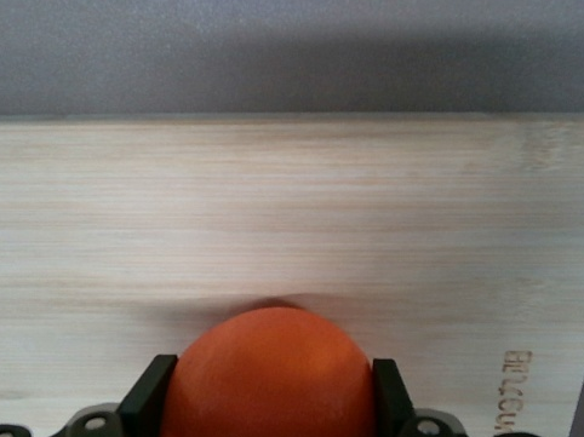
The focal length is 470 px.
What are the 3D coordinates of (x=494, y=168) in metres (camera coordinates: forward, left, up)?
(0.146, -0.064, 0.016)

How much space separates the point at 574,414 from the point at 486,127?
0.124 m

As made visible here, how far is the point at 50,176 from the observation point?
0.154 meters

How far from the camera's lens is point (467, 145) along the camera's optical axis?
144 millimetres

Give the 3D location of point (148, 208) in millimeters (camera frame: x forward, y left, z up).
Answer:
(156, 47, 3)

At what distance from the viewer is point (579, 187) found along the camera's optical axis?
14.7 centimetres

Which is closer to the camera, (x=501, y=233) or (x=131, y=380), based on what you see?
(x=501, y=233)

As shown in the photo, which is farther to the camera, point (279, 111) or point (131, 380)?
point (131, 380)

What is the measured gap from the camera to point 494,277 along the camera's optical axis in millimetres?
160

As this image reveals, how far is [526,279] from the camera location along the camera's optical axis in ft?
0.525

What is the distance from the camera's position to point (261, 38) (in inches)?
5.79

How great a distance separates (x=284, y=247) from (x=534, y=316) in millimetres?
93

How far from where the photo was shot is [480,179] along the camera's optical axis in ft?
0.485

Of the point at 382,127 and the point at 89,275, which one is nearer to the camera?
the point at 382,127

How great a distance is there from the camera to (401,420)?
0.119 meters

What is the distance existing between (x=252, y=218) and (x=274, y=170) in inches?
0.72

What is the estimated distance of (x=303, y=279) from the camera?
0.535 ft

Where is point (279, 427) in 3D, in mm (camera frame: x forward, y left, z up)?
(122, 3, -54)

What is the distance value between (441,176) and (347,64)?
1.83 inches

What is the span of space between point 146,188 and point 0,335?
85mm

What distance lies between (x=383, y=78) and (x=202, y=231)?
7.8 cm
